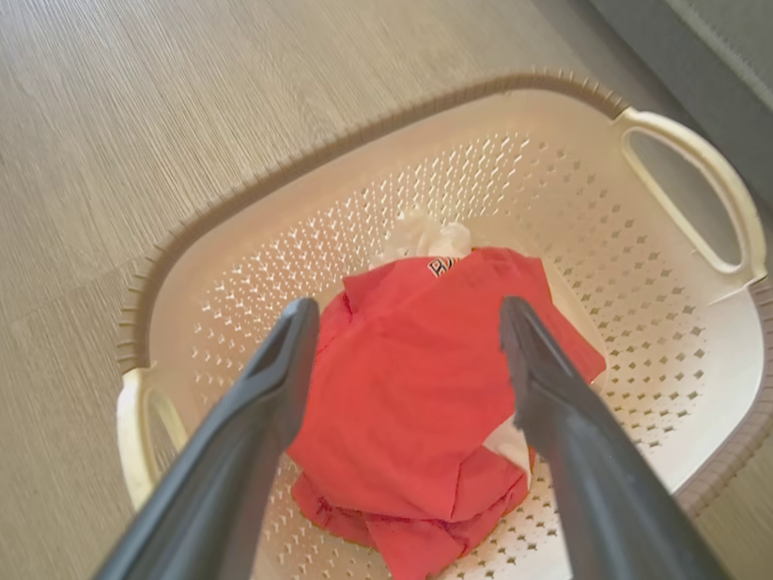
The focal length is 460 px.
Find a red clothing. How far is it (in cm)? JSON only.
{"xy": [407, 489], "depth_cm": 25.6}
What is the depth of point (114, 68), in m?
0.425
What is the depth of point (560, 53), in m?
0.481
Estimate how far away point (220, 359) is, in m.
0.275
